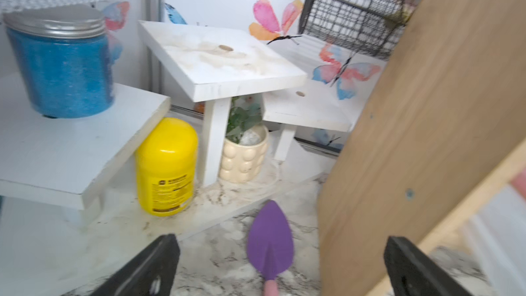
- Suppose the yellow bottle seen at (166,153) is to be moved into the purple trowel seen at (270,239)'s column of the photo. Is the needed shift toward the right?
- yes
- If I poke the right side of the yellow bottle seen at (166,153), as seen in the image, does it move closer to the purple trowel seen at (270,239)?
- no
